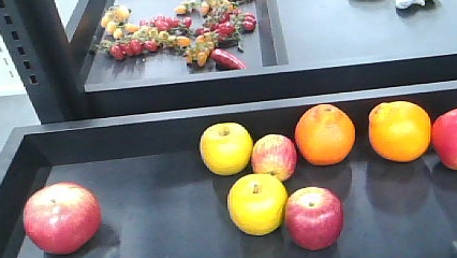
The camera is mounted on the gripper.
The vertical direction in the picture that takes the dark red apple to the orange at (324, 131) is up.
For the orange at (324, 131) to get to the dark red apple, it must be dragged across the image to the left.
